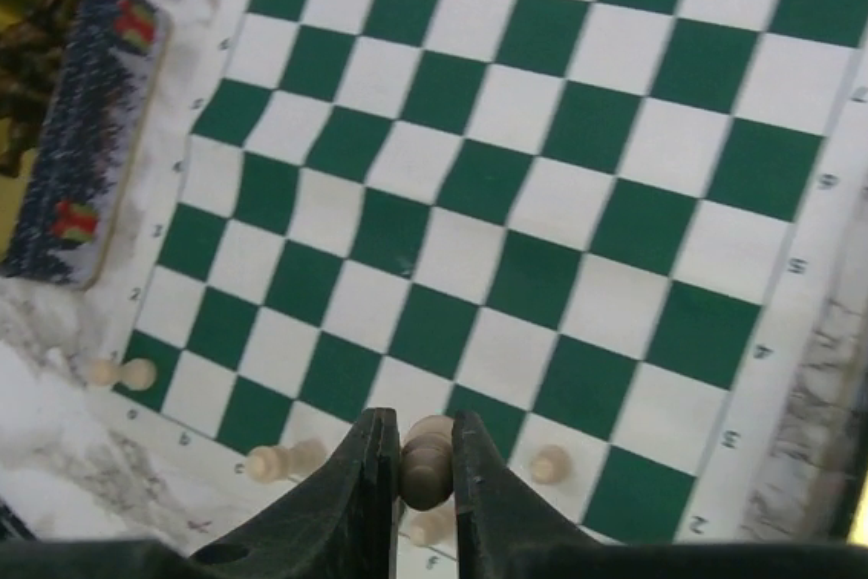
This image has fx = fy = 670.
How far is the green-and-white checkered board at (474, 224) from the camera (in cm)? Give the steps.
True span ≈ 32.3 cm
Endpoints: (172, 194), (832, 260)
Span in the image = √((832 − 172)² + (260 − 194)²) = 663 px
Depth = focal length × true span / span in the image = 670 × 32.3 / 663 = 32.6 cm
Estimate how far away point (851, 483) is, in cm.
21.0
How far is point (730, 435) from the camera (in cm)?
26.5
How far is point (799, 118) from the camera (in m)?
0.27
